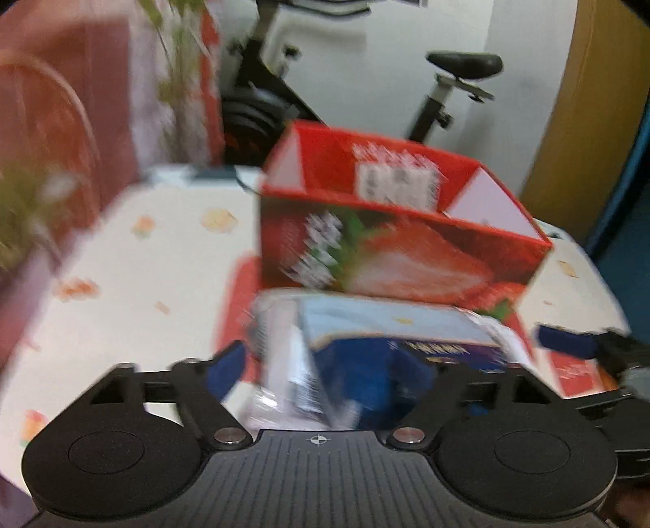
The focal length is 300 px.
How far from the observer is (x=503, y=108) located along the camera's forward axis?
780mm

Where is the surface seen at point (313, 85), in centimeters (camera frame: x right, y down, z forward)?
(-2.7, -73.7, 102.3)

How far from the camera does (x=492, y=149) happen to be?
87.1 cm

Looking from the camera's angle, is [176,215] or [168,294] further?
[176,215]

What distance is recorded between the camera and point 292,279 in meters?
0.313

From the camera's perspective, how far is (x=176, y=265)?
35.4 cm

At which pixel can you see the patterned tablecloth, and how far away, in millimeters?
[142,284], 323 millimeters

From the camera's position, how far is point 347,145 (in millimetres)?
427

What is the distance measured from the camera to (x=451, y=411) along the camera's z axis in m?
0.068

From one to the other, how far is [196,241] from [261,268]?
141mm

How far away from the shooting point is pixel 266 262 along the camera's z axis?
30.1 centimetres

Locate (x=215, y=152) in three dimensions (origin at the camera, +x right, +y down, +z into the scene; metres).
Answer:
(-0.298, -0.346, 0.778)

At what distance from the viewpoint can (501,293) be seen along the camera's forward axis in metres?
0.306

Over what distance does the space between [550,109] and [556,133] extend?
3.32 inches

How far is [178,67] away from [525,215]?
0.680 m

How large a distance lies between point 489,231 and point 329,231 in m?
0.152

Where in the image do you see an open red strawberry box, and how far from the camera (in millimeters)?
(386, 252), 281 millimeters

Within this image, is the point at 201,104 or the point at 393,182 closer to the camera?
the point at 393,182

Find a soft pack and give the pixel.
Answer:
[386, 325]

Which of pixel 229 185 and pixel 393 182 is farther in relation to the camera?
pixel 229 185
